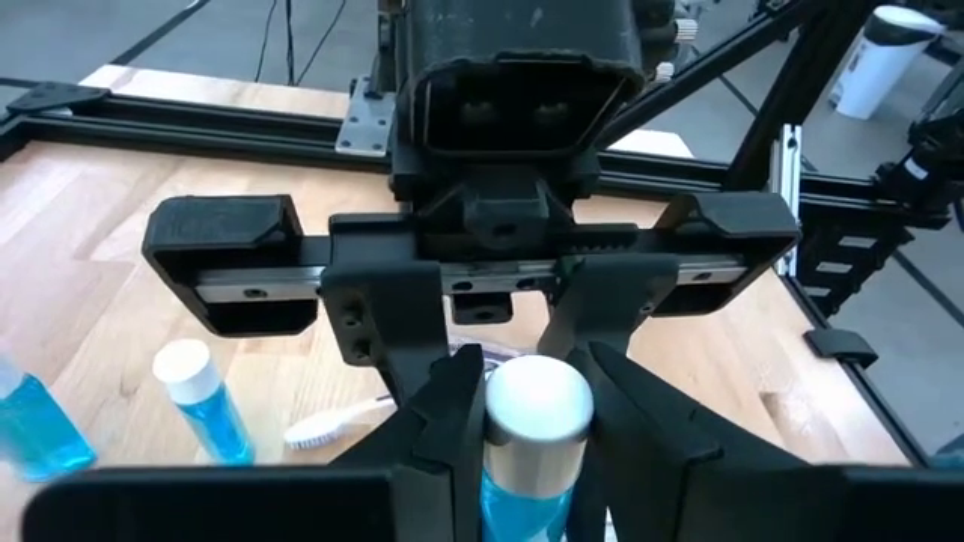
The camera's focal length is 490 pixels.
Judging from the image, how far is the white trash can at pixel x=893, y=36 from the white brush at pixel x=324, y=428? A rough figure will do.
about 353 cm
